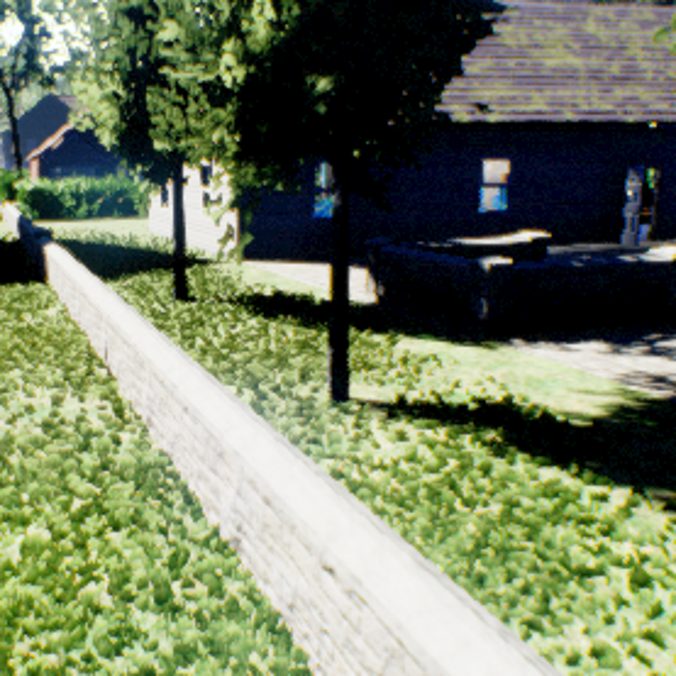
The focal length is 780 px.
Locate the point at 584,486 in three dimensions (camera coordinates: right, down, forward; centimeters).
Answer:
(179, 113, 655)

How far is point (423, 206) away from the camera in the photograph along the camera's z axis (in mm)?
22257

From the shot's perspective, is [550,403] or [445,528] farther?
[550,403]

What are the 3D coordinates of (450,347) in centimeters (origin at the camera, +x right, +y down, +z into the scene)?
(140, 12, 1107)

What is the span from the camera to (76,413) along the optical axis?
7596 millimetres

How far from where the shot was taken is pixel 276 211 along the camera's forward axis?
20.4 metres

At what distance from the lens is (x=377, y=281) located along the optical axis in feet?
47.3

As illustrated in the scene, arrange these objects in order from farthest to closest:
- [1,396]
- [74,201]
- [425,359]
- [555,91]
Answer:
1. [74,201]
2. [555,91]
3. [425,359]
4. [1,396]

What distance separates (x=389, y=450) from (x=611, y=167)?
1995cm

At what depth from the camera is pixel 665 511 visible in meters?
6.20

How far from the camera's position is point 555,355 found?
1081cm

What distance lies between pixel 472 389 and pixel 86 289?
17.2 feet

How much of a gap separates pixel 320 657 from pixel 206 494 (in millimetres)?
1905

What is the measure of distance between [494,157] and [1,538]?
20.1 metres

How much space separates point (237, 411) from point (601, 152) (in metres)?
21.6

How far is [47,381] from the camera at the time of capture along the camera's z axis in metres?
8.51

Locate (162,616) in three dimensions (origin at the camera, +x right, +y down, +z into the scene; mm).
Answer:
(-964, 1505, 4168)

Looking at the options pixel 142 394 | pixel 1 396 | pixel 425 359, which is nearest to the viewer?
pixel 142 394

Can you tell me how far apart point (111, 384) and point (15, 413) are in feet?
4.22

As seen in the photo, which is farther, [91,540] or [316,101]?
[316,101]

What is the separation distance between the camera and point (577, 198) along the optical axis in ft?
80.1

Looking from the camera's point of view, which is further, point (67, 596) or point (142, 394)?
point (142, 394)

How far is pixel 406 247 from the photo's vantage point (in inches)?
543
